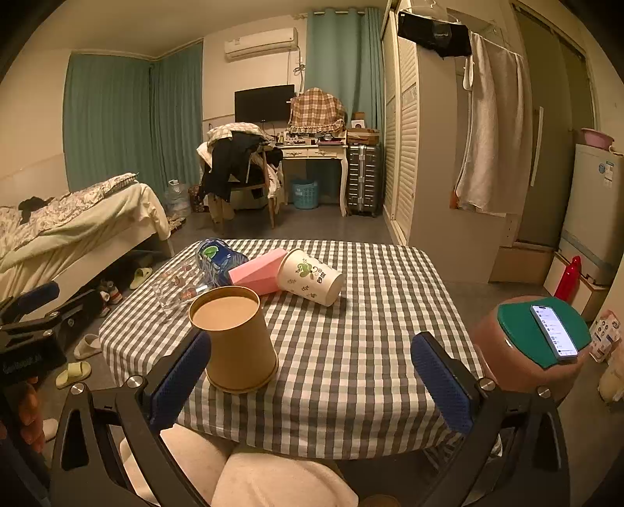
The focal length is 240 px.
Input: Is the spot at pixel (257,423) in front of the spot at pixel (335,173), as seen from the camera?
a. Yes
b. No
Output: a
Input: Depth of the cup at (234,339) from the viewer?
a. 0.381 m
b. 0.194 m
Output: b
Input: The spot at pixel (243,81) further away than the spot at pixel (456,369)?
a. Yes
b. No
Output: a
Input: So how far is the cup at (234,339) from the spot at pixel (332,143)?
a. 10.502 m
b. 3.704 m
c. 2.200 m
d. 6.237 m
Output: c
